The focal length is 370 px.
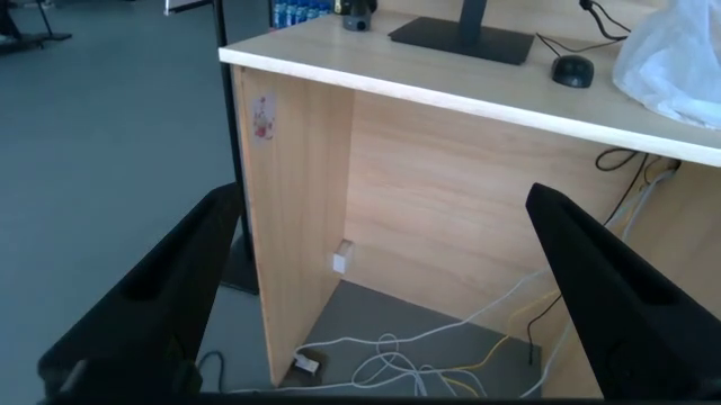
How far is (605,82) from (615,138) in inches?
7.39

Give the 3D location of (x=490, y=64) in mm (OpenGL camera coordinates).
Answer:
(205, 218, -545)

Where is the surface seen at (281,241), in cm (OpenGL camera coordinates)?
(-16.5, -7.2, -83.0)

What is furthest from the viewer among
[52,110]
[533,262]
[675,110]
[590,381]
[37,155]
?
[52,110]

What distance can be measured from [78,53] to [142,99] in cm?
123.4

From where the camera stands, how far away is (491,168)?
92.2 centimetres

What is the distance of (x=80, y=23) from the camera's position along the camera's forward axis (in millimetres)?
3644

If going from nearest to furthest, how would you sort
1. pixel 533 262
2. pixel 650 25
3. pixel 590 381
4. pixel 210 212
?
pixel 210 212 < pixel 650 25 < pixel 590 381 < pixel 533 262

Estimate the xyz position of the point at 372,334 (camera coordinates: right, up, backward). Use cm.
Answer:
(5.9, -40.4, -118.3)

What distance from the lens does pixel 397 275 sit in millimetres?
1233

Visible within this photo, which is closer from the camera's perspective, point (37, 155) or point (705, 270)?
point (705, 270)

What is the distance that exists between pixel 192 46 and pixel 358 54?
3247 mm

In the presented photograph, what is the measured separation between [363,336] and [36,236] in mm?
1438

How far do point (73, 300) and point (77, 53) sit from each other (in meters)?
2.776

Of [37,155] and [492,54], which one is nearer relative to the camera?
[492,54]

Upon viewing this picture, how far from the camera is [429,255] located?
1140 millimetres

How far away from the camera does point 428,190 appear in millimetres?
1020

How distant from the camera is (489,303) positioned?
3.784 ft

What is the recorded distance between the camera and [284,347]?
3.419 ft

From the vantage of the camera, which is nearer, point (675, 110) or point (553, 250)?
point (553, 250)

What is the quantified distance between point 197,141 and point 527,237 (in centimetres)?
183.1

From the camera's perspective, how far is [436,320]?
1.216 m

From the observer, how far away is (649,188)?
0.782 meters
